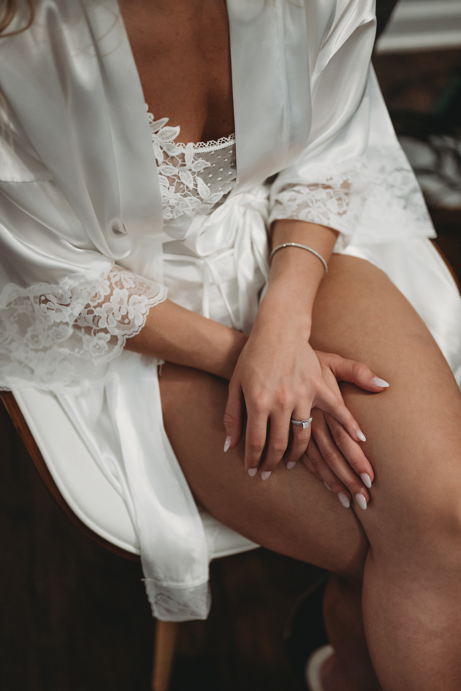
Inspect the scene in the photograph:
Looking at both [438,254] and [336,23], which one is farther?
[438,254]

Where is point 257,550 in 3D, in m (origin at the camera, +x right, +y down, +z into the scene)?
(0.06, 0.49, 1.23)

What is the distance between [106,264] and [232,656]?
0.95 meters

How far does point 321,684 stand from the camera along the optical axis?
0.97 meters

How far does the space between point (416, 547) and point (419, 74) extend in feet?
8.64

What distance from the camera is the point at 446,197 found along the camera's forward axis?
2.04 metres

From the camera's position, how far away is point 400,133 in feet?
7.07

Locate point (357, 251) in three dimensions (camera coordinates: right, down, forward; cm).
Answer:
(23, -17, 91)

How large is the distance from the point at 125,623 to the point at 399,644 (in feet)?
2.64

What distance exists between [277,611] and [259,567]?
110mm

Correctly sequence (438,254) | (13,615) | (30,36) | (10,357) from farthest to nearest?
(13,615), (438,254), (10,357), (30,36)

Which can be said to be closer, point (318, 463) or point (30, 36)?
point (30, 36)

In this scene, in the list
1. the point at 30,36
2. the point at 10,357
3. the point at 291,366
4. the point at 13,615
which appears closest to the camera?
the point at 30,36

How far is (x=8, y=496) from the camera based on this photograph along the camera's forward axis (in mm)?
1439

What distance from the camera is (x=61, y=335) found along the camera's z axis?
75cm

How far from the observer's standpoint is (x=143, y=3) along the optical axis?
60 cm

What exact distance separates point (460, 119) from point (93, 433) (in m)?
2.19

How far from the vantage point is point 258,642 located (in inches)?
46.7

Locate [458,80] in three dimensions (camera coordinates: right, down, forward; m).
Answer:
(1.12, -1.30, 2.51)

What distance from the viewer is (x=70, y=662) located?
116 cm

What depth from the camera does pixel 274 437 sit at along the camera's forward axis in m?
0.68

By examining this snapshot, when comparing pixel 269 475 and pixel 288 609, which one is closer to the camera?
pixel 269 475

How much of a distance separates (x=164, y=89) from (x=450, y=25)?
108 inches
